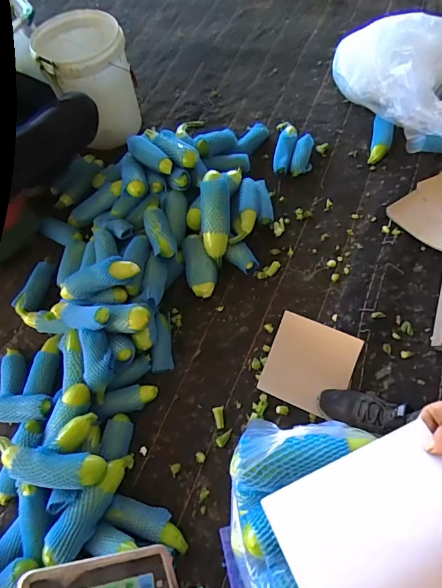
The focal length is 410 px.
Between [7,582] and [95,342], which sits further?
[95,342]

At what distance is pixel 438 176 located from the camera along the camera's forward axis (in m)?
1.19

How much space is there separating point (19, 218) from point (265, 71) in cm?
100.9

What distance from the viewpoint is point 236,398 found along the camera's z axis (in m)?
1.02

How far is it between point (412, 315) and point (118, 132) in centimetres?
106.7

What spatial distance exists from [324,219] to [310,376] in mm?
487

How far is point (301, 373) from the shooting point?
100.7 cm

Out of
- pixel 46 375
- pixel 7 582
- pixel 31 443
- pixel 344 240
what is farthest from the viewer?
pixel 344 240

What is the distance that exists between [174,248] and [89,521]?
677 millimetres

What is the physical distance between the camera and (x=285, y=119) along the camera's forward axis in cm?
138.6

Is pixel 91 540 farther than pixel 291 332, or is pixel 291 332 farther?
pixel 291 332

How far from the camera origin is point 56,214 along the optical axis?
4.356 feet

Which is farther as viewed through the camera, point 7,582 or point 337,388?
point 337,388

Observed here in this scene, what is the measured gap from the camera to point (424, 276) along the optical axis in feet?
3.62

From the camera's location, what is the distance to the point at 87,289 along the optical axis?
1056 millimetres

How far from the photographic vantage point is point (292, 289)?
1151 millimetres

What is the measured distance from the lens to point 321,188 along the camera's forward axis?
4.158 feet

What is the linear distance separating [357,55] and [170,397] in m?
1.12

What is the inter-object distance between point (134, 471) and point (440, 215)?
1.04 metres

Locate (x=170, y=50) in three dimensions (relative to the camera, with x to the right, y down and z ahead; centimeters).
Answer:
(-19.4, -94.3, 156.8)

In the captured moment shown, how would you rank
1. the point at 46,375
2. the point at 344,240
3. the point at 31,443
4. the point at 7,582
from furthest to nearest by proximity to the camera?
the point at 344,240
the point at 46,375
the point at 31,443
the point at 7,582

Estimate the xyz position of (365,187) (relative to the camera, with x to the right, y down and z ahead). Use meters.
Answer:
(0.444, -0.329, 1.264)

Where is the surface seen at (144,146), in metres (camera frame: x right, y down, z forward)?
(-0.228, -0.442, 1.217)
